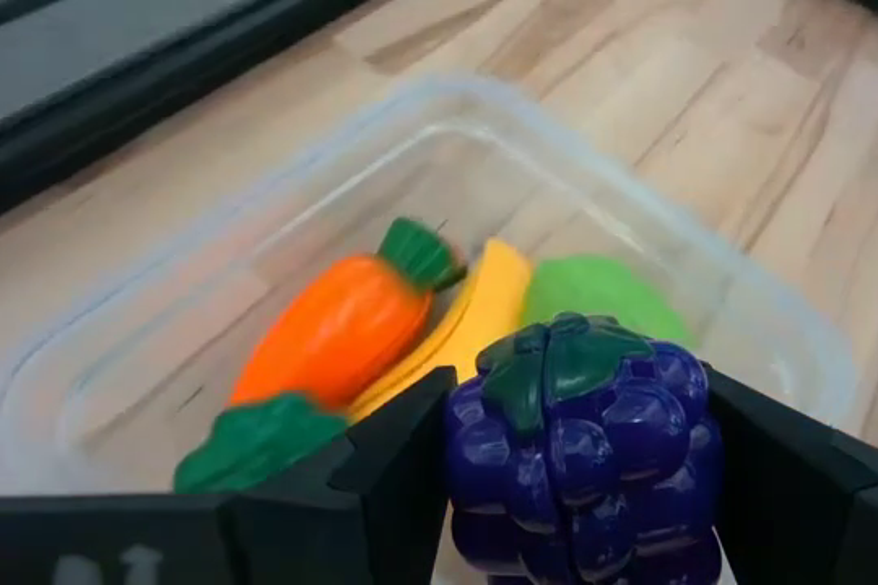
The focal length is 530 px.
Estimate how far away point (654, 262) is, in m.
0.244
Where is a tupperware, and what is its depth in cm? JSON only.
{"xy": [454, 156], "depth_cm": 25.1}
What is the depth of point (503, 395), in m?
0.079
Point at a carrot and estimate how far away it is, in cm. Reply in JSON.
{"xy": [345, 330], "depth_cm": 16.4}
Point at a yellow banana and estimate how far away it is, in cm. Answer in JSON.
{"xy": [478, 319], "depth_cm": 17.7}
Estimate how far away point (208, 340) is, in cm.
19.3
